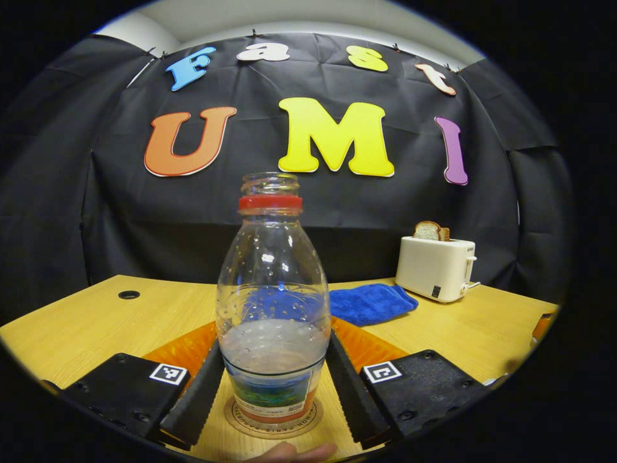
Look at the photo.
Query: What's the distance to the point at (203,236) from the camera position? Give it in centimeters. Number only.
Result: 45.7
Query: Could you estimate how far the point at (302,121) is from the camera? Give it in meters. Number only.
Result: 0.496
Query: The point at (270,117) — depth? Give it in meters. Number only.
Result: 0.491
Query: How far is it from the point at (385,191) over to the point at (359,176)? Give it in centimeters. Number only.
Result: 8.9
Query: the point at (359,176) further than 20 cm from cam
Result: yes
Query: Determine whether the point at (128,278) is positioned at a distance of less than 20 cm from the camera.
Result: no
